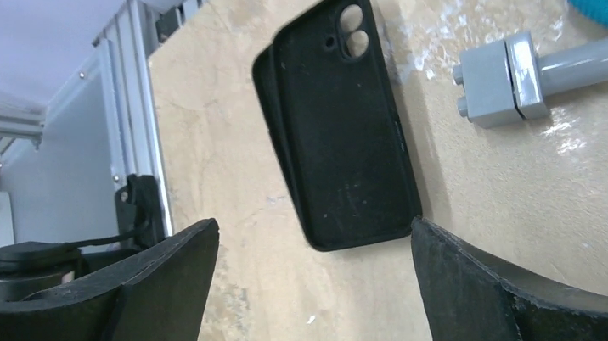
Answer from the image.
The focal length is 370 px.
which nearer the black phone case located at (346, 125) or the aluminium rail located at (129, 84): The black phone case
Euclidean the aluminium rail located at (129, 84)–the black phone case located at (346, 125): 12 in
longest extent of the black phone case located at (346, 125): 6 in
